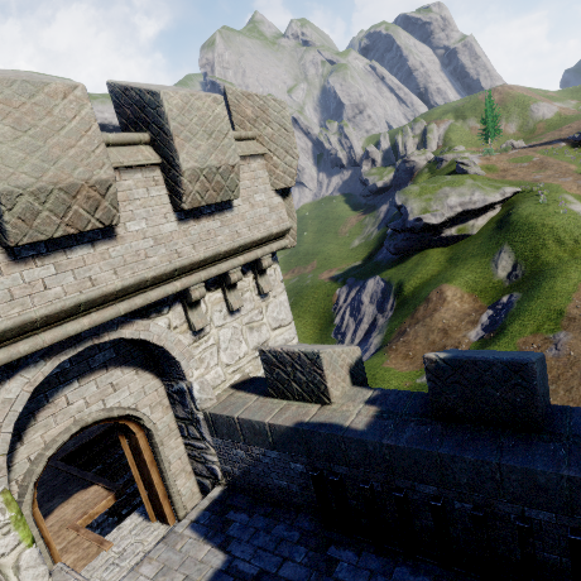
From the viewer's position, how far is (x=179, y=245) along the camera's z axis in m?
6.97

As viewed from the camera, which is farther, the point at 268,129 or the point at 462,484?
the point at 268,129

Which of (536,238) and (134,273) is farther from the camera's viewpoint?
(536,238)

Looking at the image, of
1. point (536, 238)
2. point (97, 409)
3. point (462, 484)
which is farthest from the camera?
point (536, 238)

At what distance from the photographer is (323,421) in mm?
6269

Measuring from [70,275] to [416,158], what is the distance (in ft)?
224

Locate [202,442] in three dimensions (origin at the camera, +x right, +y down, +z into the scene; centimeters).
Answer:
(-163, 287, 793)

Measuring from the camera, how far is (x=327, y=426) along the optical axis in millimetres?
6113

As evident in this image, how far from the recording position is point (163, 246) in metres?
6.72

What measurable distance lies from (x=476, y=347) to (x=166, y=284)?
90.9 feet

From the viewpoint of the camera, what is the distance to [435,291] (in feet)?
124

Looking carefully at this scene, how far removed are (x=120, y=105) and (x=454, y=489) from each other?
755 cm

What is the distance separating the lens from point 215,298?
8.18 m

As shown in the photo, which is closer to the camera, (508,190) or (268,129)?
(268,129)

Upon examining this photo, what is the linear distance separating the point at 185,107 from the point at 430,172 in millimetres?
62114

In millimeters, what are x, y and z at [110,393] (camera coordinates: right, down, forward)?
(-3036, 1739, 7231)

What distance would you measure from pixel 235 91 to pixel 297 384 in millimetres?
6060

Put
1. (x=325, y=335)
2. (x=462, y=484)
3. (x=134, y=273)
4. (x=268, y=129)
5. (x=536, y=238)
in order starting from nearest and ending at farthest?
(x=462, y=484), (x=134, y=273), (x=268, y=129), (x=536, y=238), (x=325, y=335)

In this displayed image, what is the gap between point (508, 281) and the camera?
112ft

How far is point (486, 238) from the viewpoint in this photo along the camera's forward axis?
129ft

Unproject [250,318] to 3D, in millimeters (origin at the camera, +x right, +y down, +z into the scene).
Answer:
(-839, 605, 8947)

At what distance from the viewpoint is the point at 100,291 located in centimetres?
584

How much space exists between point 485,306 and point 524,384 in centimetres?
3212
